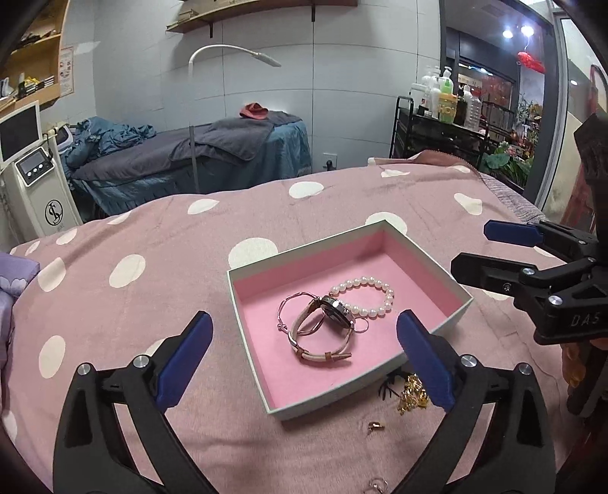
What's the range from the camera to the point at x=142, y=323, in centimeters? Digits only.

21.1

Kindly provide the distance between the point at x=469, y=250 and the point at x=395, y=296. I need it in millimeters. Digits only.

149

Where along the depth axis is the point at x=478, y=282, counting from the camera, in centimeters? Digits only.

10.0

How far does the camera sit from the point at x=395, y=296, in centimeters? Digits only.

24.3

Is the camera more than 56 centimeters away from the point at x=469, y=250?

no

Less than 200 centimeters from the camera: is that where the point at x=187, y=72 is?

yes

